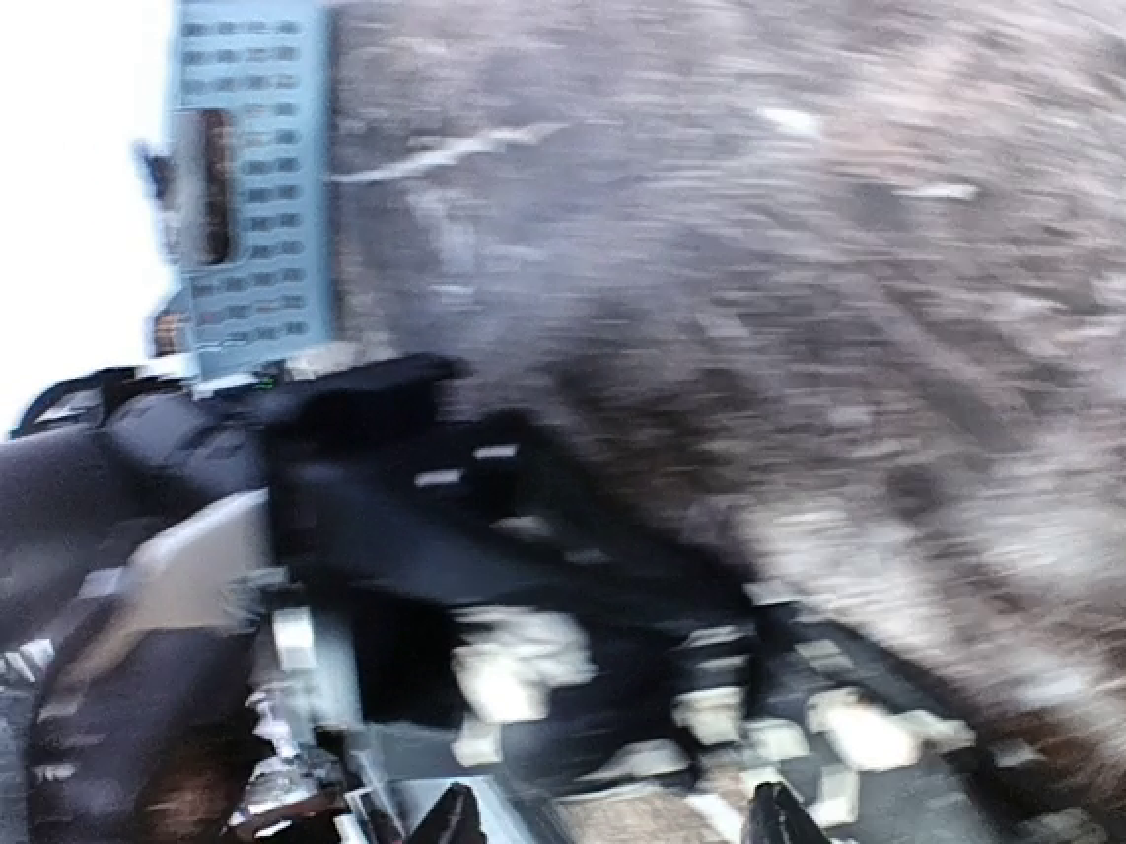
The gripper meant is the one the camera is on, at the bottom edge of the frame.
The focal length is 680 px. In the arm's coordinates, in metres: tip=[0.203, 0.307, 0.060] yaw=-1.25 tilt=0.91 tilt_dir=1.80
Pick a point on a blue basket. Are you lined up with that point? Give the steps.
Blue basket: at (251, 58)
Spot straight below the gripper: (805, 695)
Gap right in the image ~ -0.301 m
Gap up in the image ~ 0.181 m
Image right, in the arm's axes = (cos(yaw), sin(yaw)) = (cos(-1.25), sin(-1.25)) = (0.315, -0.949)
Image up, in the arm's axes = (-sin(yaw), cos(yaw)) = (0.949, 0.315)
Move = gap right * image right + gap up * image up = -0.301 * (0.315, -0.949) + 0.181 * (0.949, 0.315) = (0.077, 0.343) m
Goal = tip + move = (0.203, 0.307) + (0.077, 0.343) = (0.280, 0.650) m
Distance to move = sqrt(0.077**2 + 0.343**2) = 0.352 m
Lined up (within 0.02 m)? 0.352 >= 0.02, so no
